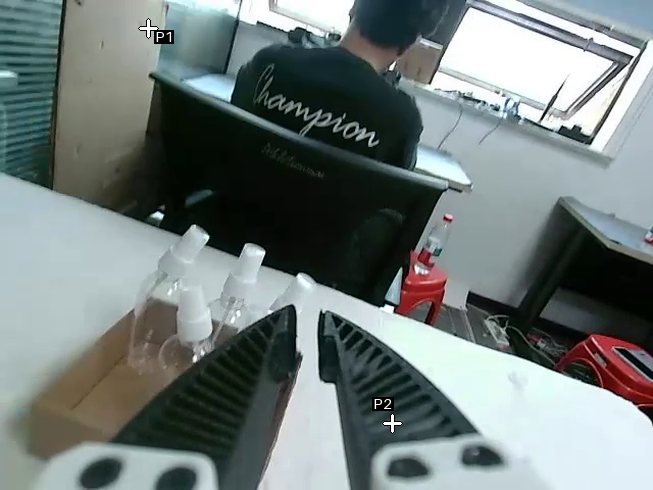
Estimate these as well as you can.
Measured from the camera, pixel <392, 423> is 0.3 ft away.
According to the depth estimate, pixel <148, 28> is 5.2 ft from the camera.
